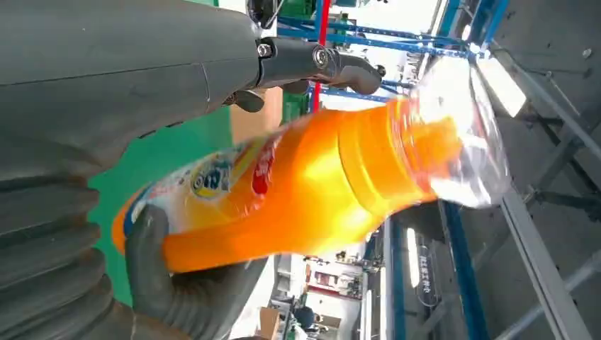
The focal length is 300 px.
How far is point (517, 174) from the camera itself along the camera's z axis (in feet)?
11.126

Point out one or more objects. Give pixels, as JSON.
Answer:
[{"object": "bottle", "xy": [319, 185]}]
